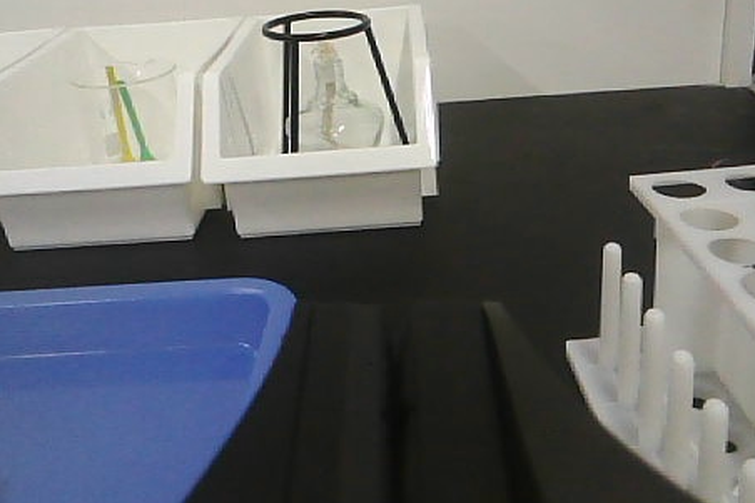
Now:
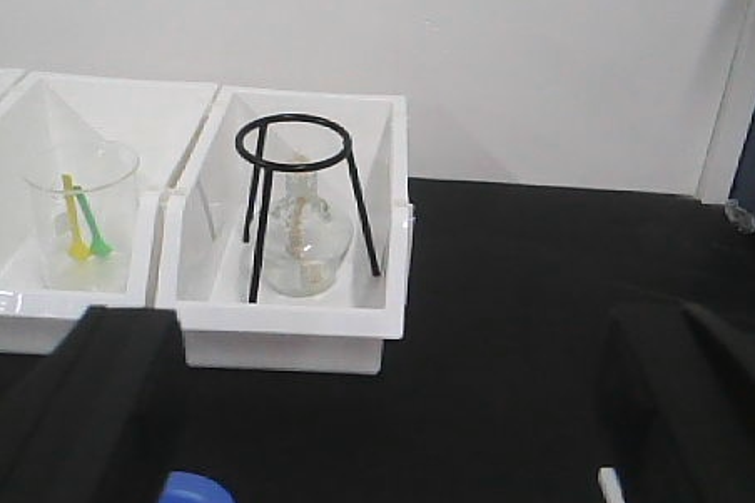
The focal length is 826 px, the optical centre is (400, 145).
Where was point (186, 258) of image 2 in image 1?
[225, 126]
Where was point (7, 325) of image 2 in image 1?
[68, 206]
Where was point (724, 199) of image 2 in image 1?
[748, 80]
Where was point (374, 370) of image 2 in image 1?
[417, 220]
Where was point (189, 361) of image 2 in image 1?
[240, 232]
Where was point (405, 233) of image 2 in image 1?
[427, 74]
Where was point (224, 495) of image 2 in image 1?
[279, 286]
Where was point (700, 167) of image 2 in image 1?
[719, 56]
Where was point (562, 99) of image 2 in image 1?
[571, 2]
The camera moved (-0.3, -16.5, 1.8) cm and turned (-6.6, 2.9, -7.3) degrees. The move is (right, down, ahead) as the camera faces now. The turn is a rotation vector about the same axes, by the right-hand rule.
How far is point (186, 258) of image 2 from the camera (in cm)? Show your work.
Same point in image 1: (225, 126)
Lens distortion: small
Corrected for the turn = (225, 126) rotated by (6.6, -2.9, 7.3) degrees = (189, 4)
Parallax in y = 4 - 258 = -254 px
Pixels from centre = 4 - 145 = -141 px
Depth = (focal length * move down - pixels from centre * move ahead) / parallax = (826 * (-16.5) - (-141) * 1.8) / (-254) = (-13629 - (-253.8)) / (-254) = -13375.2 / (-254) = 52.7 cm
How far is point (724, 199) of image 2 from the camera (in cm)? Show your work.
Same point in image 1: (748, 80)
Lens distortion: small
Corrected for the turn = (748, 80) rotated by (6.6, -2.9, 7.3) degrees = (715, 28)
Parallax in y = 28 - 199 = -171 px
Pixels from centre = 28 - 145 = -117 px
Depth = (focal length * move down - pixels from centre * move ahead) / parallax = (826 * (-16.5) - (-117) * 1.8) / (-171) = (-13629 - (-210.6)) / (-171) = -13418.4 / (-171) = 78.5 cm
